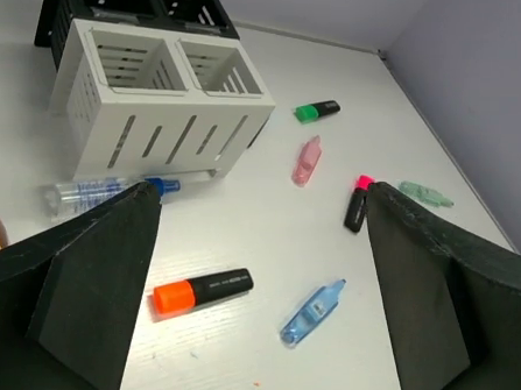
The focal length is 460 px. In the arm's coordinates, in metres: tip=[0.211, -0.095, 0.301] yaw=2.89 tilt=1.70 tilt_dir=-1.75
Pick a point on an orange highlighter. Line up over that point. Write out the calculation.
Orange highlighter: pixel (202, 291)
Spot straight below the gripper: below the picture
Offset right in the picture ≈ 0.081 m
Offset up in the picture ≈ 0.120 m
Picture right, in the arm's axes = (cos(yaw), sin(yaw)) = (cos(2.89), sin(2.89)) = (-0.969, 0.249)
Picture up, in the arm's axes = (-sin(yaw), cos(yaw)) = (-0.249, -0.969)
Move = offset right × picture right + offset up × picture up = 0.081 × (-0.969, 0.249) + 0.120 × (-0.249, -0.969) = (-0.108, -0.096) m
Target = tip + move = (0.211, -0.095) + (-0.108, -0.096) = (0.103, -0.191) m
Distance to move = √((-0.108)² + (-0.096)²) = 0.144 m
Already lined up (within 0.02 m)? 0.144 ≥ 0.02, so no
